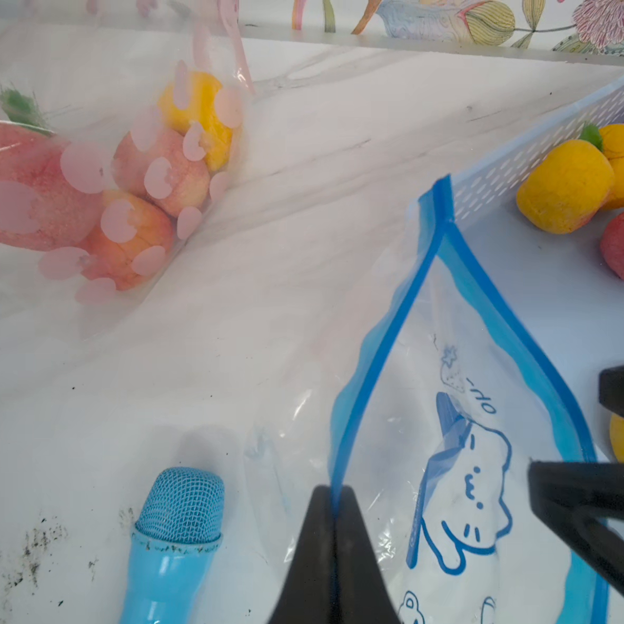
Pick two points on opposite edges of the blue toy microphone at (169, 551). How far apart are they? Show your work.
True span ≈ 4.0 cm
Edges: (131, 546), (211, 558)
Apparent span = √((211 − 131)² + (558 − 546)²) = 81 px
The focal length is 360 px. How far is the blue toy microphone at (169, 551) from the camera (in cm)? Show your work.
Depth = focal length × true span ÷ apparent span = 360 × 4.0 ÷ 81 = 17.8 cm
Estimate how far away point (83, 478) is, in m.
0.228
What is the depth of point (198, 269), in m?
0.281
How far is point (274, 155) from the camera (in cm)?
32.4
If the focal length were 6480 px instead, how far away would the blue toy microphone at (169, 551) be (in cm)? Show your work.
Depth = focal length × true span ÷ apparent span = 6480 × 4.0 ÷ 81 = 320.0 cm
